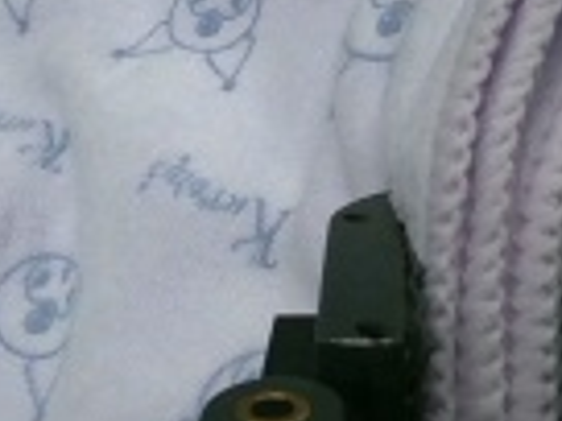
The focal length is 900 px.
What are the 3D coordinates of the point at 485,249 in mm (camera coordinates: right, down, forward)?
(20, 4, 86)

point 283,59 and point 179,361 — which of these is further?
point 283,59

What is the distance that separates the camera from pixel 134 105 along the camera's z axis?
145 mm

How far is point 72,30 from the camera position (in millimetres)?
168

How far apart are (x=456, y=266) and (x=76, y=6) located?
110 millimetres

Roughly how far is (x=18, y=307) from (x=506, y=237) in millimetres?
74

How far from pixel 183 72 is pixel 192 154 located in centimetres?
2.3

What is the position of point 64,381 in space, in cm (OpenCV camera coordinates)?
(-2.6, 2.1, 11.4)

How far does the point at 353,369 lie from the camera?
0.07m

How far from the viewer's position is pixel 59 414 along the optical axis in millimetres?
110

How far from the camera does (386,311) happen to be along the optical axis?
0.254ft

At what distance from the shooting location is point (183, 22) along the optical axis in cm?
15.8

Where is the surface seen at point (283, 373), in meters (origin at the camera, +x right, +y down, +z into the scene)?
(0.000, 0.015, 0.082)

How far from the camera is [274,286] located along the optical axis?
0.11m

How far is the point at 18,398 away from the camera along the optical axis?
119 millimetres

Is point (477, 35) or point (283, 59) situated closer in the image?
point (477, 35)

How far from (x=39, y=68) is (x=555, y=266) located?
11.3cm

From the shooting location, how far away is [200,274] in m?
0.11

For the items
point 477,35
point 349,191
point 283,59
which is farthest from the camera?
point 283,59

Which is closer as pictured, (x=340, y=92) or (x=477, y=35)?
(x=477, y=35)

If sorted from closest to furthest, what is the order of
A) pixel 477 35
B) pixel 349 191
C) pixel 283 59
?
pixel 477 35 → pixel 349 191 → pixel 283 59

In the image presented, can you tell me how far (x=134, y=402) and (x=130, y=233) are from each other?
2.7 cm
